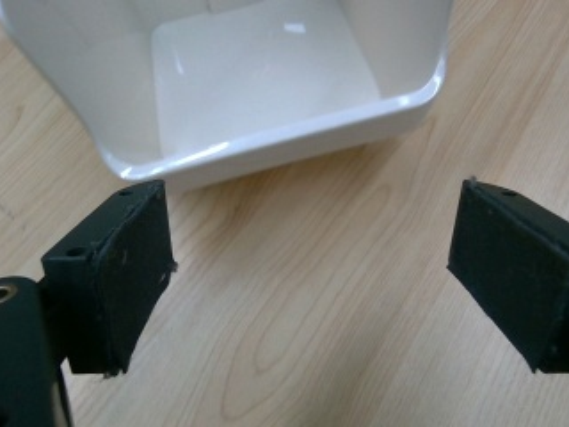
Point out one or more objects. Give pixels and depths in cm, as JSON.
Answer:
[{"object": "drawer", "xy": [264, 80], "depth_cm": 23.6}]

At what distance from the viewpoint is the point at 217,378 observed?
16.3 cm

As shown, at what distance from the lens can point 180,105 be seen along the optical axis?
0.772ft

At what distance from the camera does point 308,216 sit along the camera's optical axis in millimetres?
193

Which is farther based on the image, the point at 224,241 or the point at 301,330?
the point at 224,241

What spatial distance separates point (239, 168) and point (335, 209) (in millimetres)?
58

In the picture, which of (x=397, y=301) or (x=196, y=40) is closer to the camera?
(x=397, y=301)

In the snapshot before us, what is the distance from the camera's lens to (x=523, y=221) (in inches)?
3.01

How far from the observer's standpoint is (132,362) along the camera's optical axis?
170 millimetres

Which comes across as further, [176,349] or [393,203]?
[393,203]

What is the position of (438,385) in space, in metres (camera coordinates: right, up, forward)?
(0.061, -0.068, 0.152)

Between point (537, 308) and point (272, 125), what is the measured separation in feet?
0.561

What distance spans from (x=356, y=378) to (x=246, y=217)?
0.090 meters

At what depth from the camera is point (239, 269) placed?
184 millimetres

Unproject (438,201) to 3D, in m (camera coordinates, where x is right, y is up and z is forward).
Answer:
(0.075, 0.006, 0.188)

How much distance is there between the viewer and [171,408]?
0.525ft

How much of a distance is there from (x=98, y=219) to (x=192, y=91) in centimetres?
18.0

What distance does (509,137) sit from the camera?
0.200m
